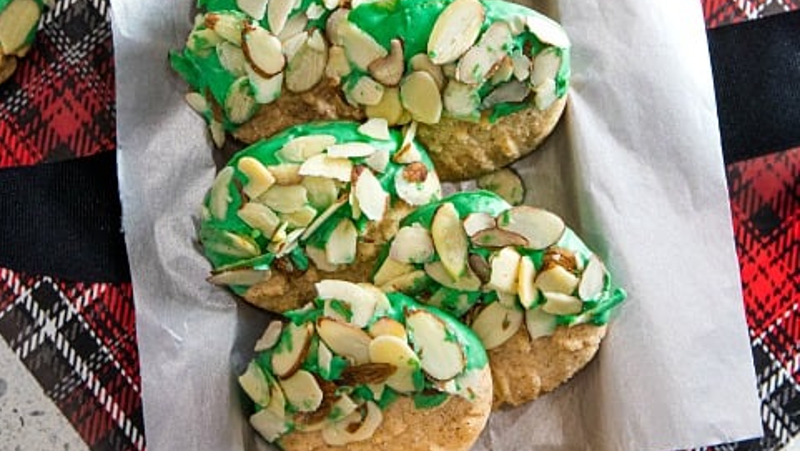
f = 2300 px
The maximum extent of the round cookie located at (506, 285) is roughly 0.06 metres.
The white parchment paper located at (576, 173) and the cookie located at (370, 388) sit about 0.08 metres from each other.
